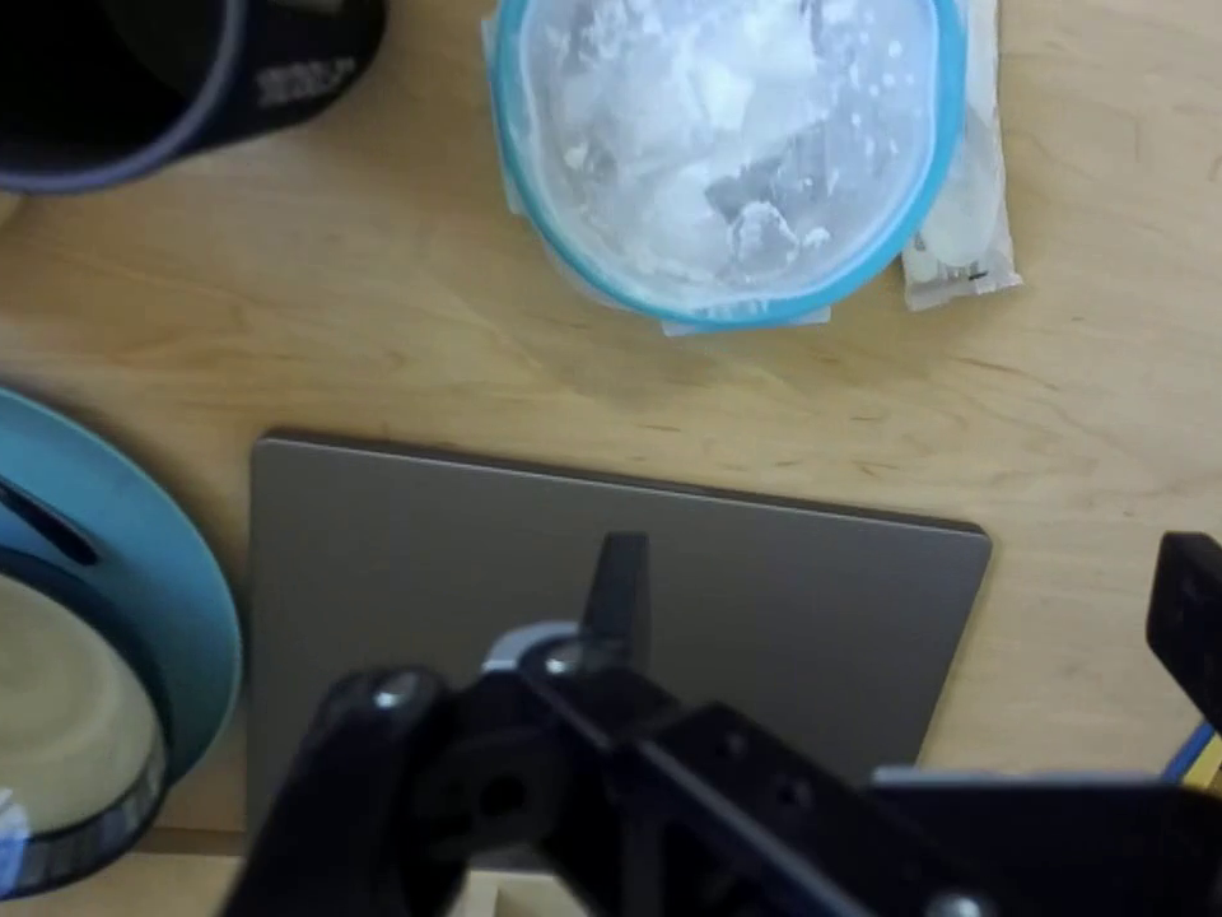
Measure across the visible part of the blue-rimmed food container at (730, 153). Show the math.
True size: about 15.2 cm
Opposite edges: (503, 167), (948, 167)
Apparent size = 948 - 503 = 445 px
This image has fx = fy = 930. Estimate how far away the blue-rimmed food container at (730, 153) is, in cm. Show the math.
Depth = focal length * true size / apparent size = 930 * 15.2 / 445 = 31.8 cm
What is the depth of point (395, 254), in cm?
40.4
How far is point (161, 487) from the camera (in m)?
0.438
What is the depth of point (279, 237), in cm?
39.8
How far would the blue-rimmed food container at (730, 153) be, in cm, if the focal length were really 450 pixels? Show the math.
Depth = focal length * true size / apparent size = 450 * 15.2 / 445 = 15.4 cm
